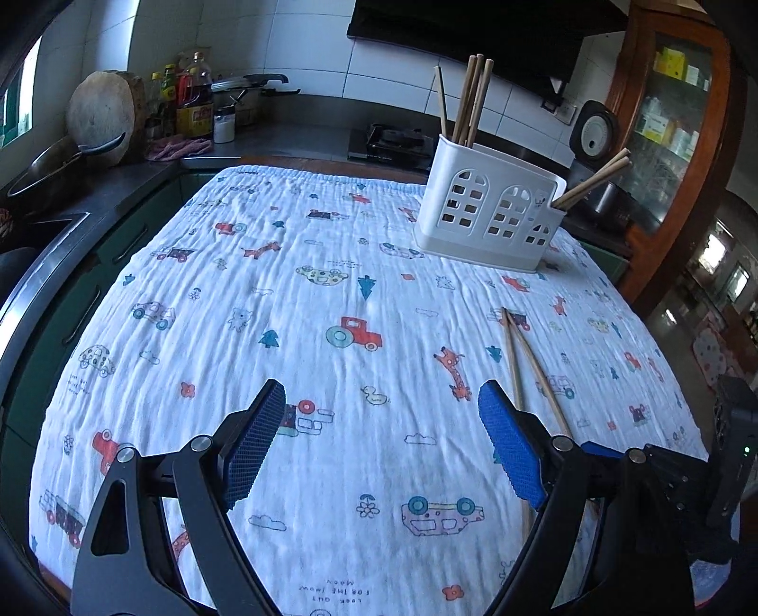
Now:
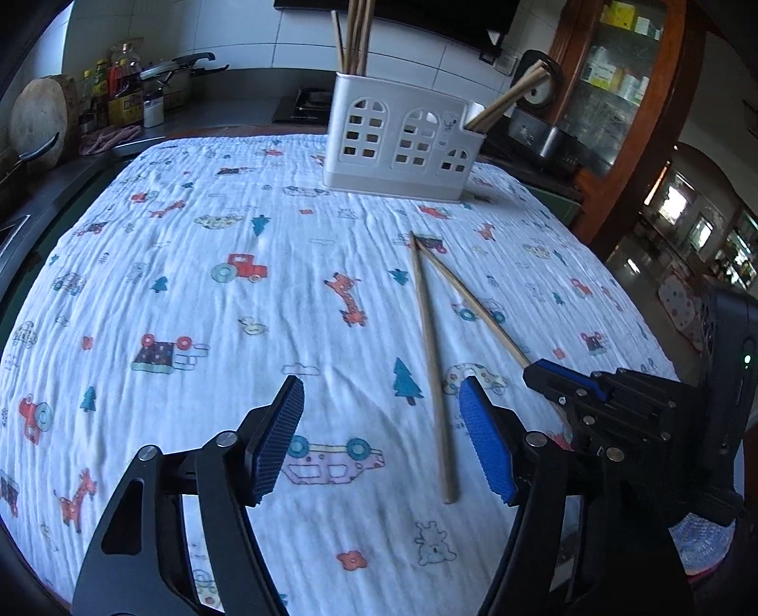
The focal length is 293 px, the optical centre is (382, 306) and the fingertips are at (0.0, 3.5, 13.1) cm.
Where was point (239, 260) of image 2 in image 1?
[353, 325]
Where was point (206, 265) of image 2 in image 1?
[319, 325]
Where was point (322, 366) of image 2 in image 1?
[439, 438]
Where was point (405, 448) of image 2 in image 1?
[499, 505]
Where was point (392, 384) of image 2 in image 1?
[492, 453]
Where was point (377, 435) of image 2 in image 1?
[480, 495]
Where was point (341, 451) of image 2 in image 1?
[452, 508]
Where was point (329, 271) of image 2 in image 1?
[437, 345]
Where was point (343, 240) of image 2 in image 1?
[445, 312]
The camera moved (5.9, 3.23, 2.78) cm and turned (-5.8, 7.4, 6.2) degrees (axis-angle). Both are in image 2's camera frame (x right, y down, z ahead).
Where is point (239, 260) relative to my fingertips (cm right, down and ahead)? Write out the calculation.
In image 1: (353, 325)
Lens distortion: too large to triangulate
Estimated depth ~ 21.4 cm
Right of the camera ~ -11.5 cm
Down from the camera ~ -3.7 cm
Offset = (right, down, depth) - fingertips = (-11.5, -3.7, 21.4) - (0.0, 3.5, 13.1) = (-11.5, -7.2, 8.3) cm
Between the fingers? no
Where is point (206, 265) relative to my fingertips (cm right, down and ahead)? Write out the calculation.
In image 1: (319, 325)
Lens distortion: too large to triangulate
Estimated depth ~ 20.3 cm
Right of the camera ~ -14.2 cm
Down from the camera ~ -3.3 cm
Offset = (right, down, depth) - fingertips = (-14.2, -3.3, 20.3) - (0.0, 3.5, 13.1) = (-14.2, -6.8, 7.2) cm
Between the fingers? no
